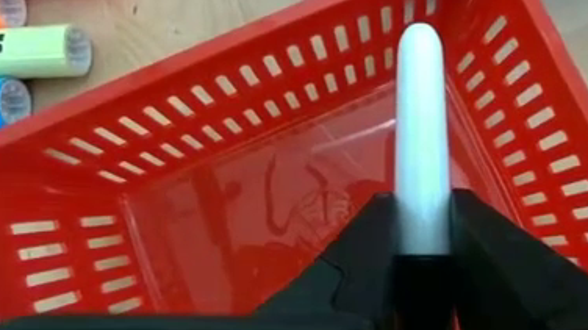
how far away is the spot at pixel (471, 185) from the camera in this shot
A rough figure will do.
~17 cm.
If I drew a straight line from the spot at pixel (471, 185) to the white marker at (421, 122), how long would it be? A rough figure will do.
~7 cm.
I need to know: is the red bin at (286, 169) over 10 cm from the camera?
Yes.
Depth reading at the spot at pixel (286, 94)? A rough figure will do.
~16 cm.
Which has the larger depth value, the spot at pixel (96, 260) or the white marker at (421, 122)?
The spot at pixel (96, 260).
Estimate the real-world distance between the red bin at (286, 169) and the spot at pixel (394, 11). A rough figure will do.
~7 cm.
